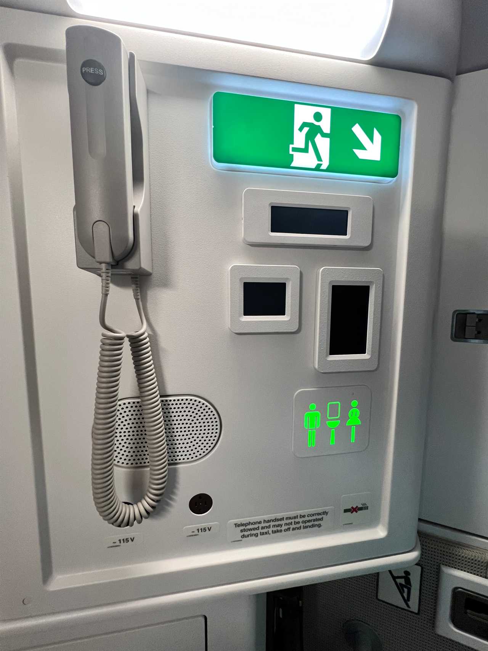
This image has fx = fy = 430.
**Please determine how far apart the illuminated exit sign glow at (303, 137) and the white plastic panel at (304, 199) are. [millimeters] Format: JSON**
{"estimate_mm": 51}

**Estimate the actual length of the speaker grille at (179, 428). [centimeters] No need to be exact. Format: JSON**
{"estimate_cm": 9}

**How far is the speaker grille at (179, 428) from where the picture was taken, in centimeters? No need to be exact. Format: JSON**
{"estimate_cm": 37}

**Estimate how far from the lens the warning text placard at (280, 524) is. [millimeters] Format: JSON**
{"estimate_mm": 407}

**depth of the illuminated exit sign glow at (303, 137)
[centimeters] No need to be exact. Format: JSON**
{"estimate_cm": 36}

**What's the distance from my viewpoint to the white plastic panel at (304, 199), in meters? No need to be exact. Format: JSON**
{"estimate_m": 0.37}

